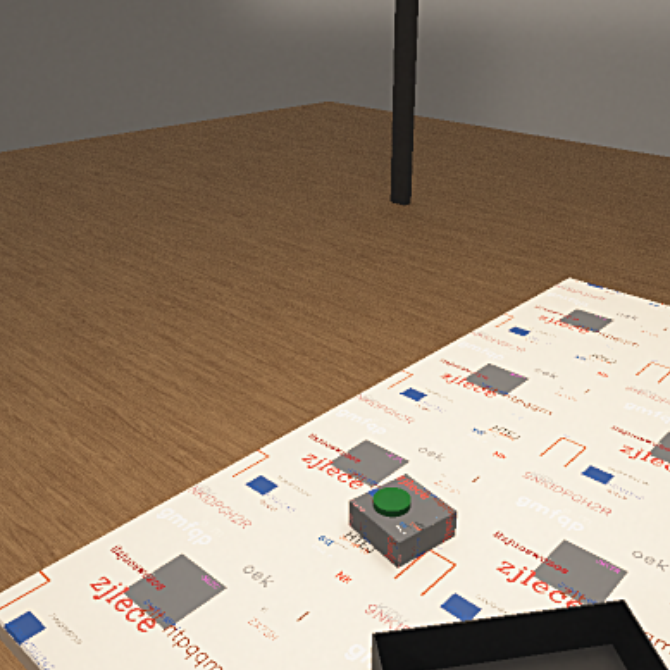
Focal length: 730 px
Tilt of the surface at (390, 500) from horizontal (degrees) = 1
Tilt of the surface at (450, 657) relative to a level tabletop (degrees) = 90
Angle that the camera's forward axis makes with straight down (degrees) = 64
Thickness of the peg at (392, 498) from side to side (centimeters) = 3.1
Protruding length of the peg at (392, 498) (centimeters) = 0.6
